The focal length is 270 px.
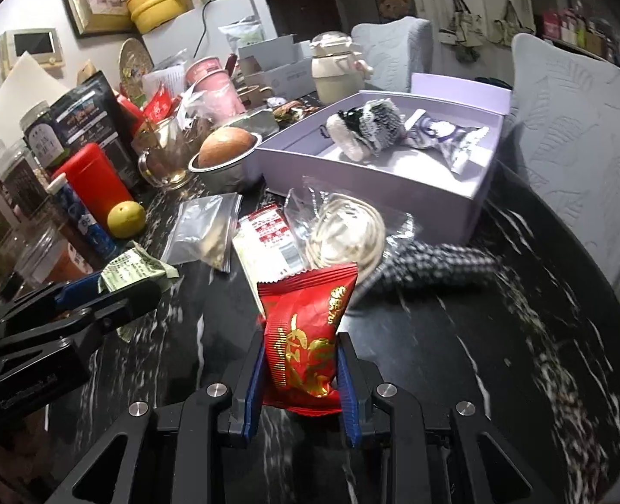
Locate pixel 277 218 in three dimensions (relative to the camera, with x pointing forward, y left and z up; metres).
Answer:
(0.254, 0.031, 0.032)

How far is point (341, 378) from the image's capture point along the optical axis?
8.8cm

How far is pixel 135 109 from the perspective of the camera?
1.170ft

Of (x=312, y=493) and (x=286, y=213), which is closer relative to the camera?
(x=312, y=493)

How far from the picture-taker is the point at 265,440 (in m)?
0.13

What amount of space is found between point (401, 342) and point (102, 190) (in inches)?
16.72

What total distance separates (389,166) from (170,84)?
0.55 meters

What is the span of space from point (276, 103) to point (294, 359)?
1.776ft

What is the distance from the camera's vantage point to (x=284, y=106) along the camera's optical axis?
0.44m

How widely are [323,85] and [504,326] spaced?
49.8cm

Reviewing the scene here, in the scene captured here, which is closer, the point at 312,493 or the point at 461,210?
the point at 312,493

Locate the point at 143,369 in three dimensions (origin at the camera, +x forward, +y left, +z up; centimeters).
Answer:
(17.7, 14.0, -9.7)

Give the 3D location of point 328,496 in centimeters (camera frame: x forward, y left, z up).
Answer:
(9.8, -1.2, -13.0)

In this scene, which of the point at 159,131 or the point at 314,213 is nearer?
the point at 314,213

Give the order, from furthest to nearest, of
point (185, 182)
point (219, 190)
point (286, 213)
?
point (185, 182) > point (219, 190) > point (286, 213)

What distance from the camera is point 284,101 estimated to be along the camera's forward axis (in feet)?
1.67

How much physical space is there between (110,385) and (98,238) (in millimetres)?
229

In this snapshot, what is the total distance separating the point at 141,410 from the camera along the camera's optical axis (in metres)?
0.06

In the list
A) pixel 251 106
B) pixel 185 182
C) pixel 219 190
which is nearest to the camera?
pixel 219 190

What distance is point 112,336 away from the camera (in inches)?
8.20

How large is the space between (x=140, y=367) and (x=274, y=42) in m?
0.78

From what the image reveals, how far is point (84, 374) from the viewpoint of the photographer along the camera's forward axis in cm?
6.9

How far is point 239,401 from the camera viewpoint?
68 millimetres
